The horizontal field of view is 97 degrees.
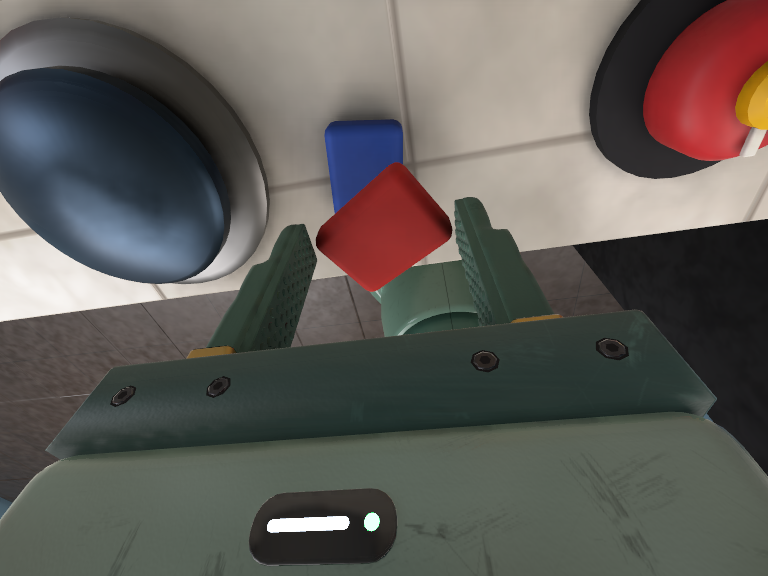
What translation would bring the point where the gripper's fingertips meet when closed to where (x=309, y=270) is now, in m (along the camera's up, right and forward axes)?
(-0.017, -0.031, -0.004)

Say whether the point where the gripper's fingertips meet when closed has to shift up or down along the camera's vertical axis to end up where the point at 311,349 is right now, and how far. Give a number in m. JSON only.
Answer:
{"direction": "down", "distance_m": 0.037}

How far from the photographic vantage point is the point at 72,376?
1776 mm

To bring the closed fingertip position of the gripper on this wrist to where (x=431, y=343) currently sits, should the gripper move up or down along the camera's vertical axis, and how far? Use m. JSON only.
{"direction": "down", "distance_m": 0.036}

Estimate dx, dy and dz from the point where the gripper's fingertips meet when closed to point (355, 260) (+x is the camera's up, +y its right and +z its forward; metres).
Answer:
(-0.013, -0.012, 0.003)

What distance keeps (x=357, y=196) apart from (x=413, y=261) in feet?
0.12

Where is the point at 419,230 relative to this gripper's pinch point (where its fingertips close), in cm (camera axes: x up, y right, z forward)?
(-0.1, 1.6, -0.7)

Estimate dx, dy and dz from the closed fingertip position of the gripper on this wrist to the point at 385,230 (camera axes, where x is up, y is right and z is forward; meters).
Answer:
(-0.001, 0.002, -0.007)

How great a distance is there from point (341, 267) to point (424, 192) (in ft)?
0.16

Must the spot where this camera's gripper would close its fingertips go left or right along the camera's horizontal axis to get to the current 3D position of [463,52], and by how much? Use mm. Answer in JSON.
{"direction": "right", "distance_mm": 39}

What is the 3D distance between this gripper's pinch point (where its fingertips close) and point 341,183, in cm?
5.0

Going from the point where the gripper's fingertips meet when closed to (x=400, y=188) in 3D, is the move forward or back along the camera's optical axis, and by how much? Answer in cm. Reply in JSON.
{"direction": "back", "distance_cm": 1.8}

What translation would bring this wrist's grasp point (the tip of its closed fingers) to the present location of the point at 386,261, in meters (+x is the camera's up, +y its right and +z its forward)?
(-0.013, 0.002, 0.003)

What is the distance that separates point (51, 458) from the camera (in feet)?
7.74

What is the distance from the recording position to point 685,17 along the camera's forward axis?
5.60 inches

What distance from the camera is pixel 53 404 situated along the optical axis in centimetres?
194.3

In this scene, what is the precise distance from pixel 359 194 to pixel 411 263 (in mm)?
38

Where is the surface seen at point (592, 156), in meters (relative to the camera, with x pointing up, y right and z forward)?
(0.073, 0.116, 0.189)

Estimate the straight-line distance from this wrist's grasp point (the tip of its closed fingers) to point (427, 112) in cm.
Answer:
7.6

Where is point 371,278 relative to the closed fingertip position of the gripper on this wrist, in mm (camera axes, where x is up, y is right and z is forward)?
(-21, -5, 9)
